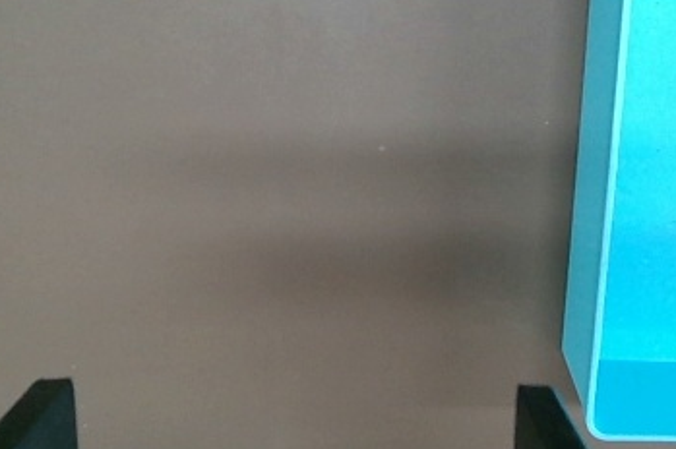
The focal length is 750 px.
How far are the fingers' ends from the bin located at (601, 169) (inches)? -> 14.6 inches
